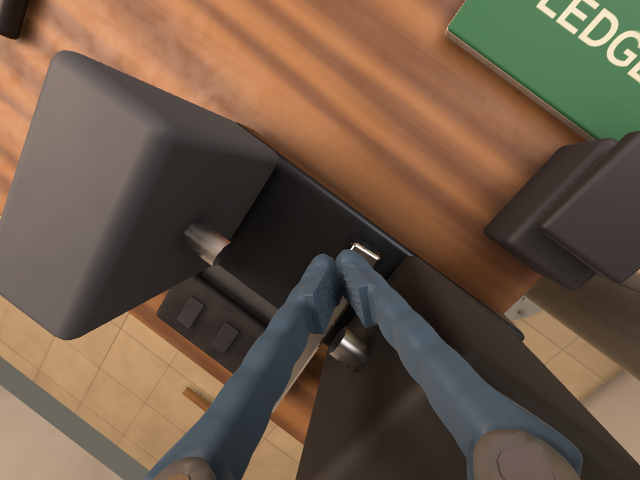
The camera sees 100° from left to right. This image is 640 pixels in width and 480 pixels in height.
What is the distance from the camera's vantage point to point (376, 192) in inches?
10.97

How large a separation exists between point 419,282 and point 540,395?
81mm

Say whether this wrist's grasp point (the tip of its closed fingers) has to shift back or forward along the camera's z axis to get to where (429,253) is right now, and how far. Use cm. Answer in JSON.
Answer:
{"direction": "forward", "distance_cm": 10.7}

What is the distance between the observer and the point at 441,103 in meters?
0.25

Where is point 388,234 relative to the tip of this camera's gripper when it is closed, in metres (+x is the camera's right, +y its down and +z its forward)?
(0.049, -0.026, 0.070)

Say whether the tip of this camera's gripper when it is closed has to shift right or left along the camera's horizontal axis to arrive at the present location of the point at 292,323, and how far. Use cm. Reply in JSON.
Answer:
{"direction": "left", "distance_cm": 2.5}

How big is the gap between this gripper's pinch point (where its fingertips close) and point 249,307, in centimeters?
18.9

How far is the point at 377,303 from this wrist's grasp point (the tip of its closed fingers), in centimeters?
5.5

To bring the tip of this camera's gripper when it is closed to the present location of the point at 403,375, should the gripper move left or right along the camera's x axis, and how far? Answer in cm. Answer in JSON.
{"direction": "right", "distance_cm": 2.6}

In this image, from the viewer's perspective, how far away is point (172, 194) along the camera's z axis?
133mm

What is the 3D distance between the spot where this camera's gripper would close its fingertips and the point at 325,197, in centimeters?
9.1

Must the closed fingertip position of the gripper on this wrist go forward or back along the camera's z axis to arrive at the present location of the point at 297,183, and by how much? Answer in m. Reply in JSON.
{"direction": "forward", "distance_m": 0.070}

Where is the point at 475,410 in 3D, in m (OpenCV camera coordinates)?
(0.039, 0.043, 0.069)

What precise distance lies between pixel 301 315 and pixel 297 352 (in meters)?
0.02

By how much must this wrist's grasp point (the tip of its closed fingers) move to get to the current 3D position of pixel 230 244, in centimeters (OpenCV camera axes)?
(-7.1, -1.9, 0.3)

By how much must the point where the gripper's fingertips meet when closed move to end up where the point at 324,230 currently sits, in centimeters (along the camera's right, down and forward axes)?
(-0.8, -3.0, 7.5)

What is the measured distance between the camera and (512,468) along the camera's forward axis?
0.05m

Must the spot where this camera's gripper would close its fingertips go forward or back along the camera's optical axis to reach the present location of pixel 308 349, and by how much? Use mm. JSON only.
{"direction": "forward", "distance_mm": 77}

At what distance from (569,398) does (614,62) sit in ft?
0.81

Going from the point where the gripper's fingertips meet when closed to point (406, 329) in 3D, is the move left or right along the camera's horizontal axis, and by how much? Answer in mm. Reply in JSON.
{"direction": "right", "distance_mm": 20}
